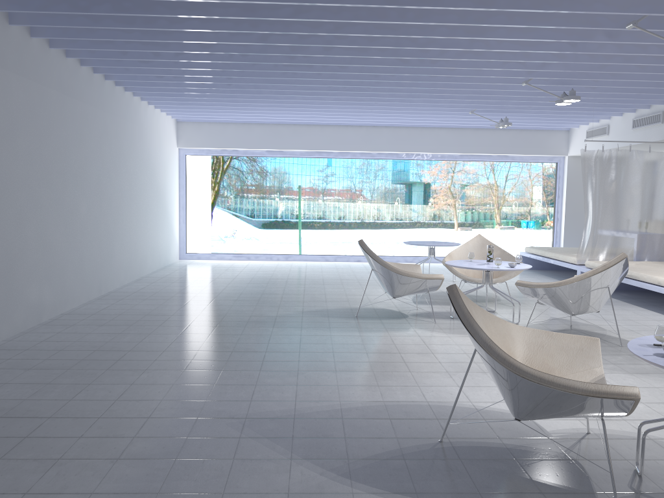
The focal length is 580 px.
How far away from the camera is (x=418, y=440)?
9.00 feet

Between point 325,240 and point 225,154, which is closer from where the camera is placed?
point 225,154

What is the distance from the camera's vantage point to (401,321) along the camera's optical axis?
5.45m

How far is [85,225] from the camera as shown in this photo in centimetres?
609

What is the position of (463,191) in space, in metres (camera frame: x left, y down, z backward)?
(-2.78, -1.21, -12.17)

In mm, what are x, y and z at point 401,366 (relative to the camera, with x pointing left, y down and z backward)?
(-478, 809, -3976)

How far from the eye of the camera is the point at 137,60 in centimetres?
590

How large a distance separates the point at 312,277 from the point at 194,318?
10.2 feet

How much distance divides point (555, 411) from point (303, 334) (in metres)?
2.80

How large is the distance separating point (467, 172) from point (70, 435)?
10560 mm

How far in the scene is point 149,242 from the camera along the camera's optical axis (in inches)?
334

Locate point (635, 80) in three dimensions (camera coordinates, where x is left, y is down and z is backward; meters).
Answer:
(-3.22, -1.79, -6.10)

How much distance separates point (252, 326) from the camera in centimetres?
512

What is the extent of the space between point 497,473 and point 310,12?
334 centimetres

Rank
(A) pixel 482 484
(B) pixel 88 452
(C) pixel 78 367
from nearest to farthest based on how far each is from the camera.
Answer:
(A) pixel 482 484 → (B) pixel 88 452 → (C) pixel 78 367

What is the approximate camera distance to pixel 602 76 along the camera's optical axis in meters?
6.08

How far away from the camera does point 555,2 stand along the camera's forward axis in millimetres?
3937

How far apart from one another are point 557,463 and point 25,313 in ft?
14.0

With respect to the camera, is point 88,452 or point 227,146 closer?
point 88,452

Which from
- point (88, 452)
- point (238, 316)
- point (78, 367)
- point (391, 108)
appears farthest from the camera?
point (391, 108)

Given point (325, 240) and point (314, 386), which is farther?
point (325, 240)

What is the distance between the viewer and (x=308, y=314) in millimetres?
5709

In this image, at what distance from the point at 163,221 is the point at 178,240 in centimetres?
115
